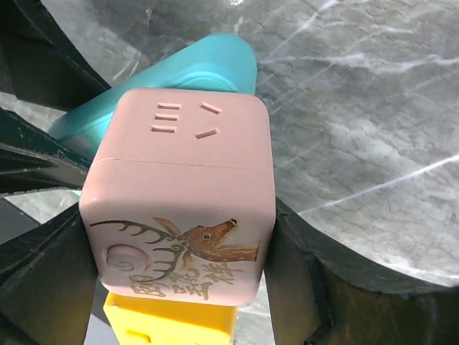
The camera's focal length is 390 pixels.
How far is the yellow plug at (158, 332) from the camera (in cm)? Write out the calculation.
Physical size ~ 6.1 cm
Edges: (111, 327), (231, 340)
Apparent size = sqrt((231 - 111)**2 + (340 - 327)**2) = 121 px
Depth = focal length * physical size / apparent size = 390 * 6.1 / 121 = 19.7 cm
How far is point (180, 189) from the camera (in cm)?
10.5
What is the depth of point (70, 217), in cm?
11.4
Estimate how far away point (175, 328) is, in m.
0.180
